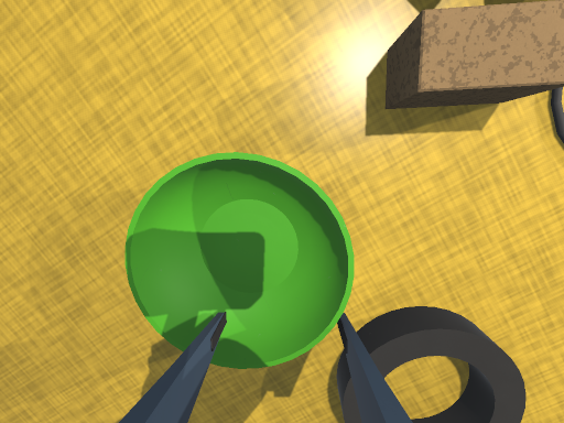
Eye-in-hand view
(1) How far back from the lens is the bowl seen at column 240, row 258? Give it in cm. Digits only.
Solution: 17.0
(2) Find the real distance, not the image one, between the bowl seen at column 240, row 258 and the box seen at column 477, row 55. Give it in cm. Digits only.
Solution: 15.7
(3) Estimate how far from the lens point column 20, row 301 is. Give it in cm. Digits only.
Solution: 18.8
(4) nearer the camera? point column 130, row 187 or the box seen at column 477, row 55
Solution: box seen at column 477, row 55
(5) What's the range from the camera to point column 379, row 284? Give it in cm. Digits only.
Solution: 17.4
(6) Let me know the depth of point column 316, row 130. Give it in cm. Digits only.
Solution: 15.5
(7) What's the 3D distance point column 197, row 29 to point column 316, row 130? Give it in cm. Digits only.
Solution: 8.9
